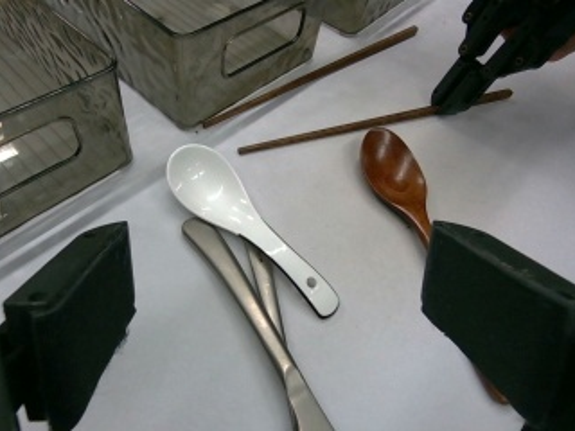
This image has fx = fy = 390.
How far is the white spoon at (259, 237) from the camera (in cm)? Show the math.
Actual span ≈ 13.5 cm
Opposite edges: (174, 152), (333, 311)
Span in pixels = √((333 - 174)² + (311 - 152)²) = 225 px
Distance = focal length × actual span / span in pixels = 390 × 13.5 / 225 = 23.4 cm
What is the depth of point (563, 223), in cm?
26.9
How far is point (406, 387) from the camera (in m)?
0.201
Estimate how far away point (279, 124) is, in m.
0.300
